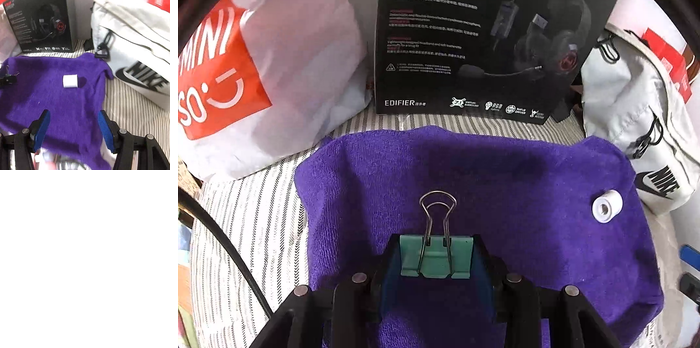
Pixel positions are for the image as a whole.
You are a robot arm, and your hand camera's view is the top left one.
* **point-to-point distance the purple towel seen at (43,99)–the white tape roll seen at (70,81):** 3 inches
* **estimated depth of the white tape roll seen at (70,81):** 8 inches
